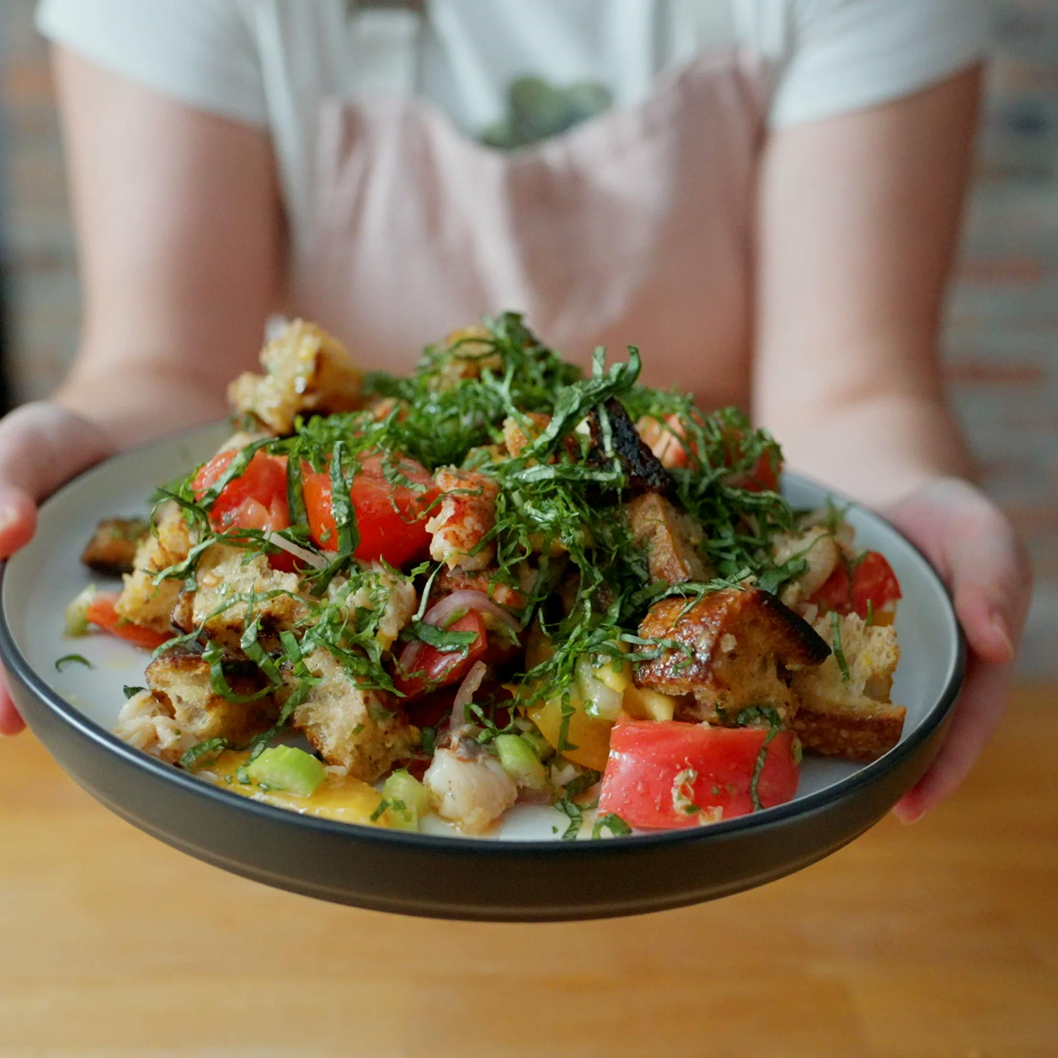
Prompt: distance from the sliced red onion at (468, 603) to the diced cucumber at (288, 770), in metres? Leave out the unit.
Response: 0.070

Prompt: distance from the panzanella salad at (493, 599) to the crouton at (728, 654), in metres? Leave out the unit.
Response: 0.071

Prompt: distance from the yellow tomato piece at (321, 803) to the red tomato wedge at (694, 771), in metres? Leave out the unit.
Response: 0.099

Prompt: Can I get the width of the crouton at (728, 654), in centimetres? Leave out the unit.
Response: 3.5

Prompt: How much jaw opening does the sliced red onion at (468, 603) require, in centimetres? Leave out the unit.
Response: 0.6

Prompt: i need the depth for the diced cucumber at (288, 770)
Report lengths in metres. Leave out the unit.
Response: 0.452

